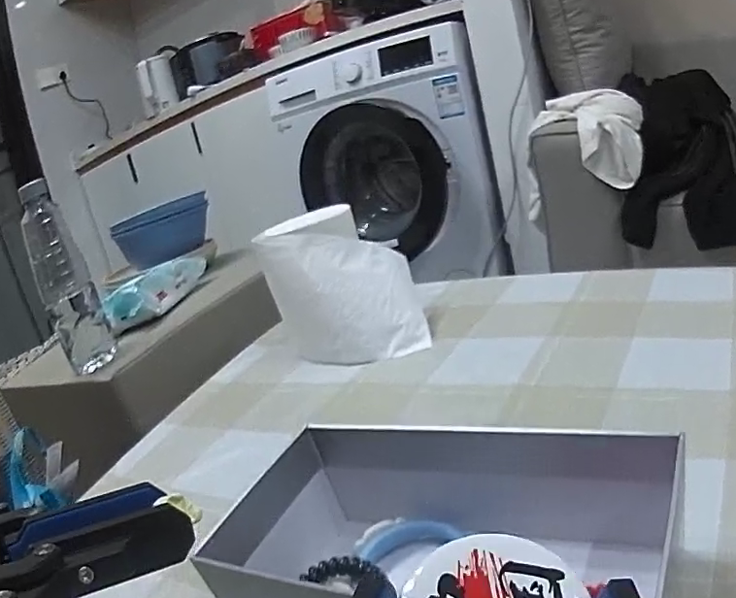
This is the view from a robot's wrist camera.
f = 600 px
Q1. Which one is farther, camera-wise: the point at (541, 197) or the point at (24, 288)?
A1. point at (24, 288)

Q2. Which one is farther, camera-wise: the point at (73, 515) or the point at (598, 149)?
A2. point at (598, 149)

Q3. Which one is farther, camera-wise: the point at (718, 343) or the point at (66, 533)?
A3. point at (718, 343)

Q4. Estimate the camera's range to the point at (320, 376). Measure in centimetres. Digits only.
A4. 50.9

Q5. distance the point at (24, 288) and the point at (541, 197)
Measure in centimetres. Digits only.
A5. 199.6

